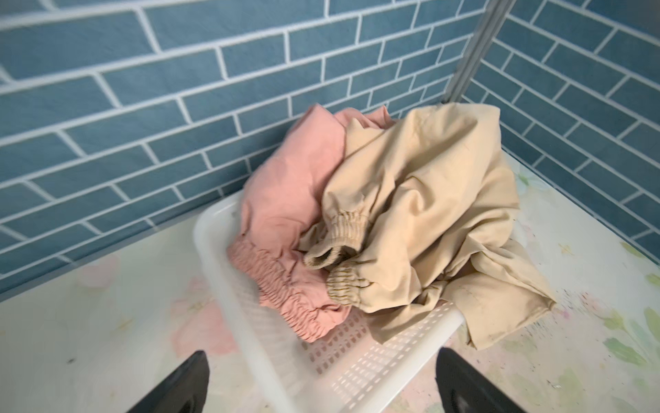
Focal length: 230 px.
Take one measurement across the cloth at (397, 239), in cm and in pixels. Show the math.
Actual size ≈ 28.5 cm
Endpoints: (308, 266), (518, 205)
Apparent size = √((518 - 308)² + (266 - 205)²) = 219 px
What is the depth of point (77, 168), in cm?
27.1
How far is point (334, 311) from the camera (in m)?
0.278
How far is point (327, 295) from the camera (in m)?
0.275
